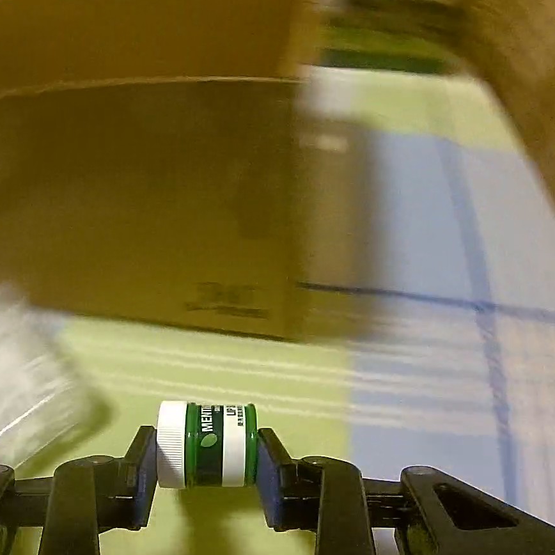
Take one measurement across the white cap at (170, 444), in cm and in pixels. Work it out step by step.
Actual size ≈ 2.6 cm
Edges: (170, 488), (172, 401)
Size in pixels = √((172 - 170)² + (488 - 401)²) = 87 px
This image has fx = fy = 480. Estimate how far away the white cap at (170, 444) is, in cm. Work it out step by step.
Depth = focal length × actual size / size in pixels = 480 × 2.6 / 87 = 14.3 cm
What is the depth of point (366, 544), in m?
0.065
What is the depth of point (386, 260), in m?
0.252
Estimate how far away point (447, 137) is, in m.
0.327
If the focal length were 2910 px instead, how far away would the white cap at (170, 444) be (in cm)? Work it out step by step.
Depth = focal length × actual size / size in pixels = 2910 × 2.6 / 87 = 87.0 cm
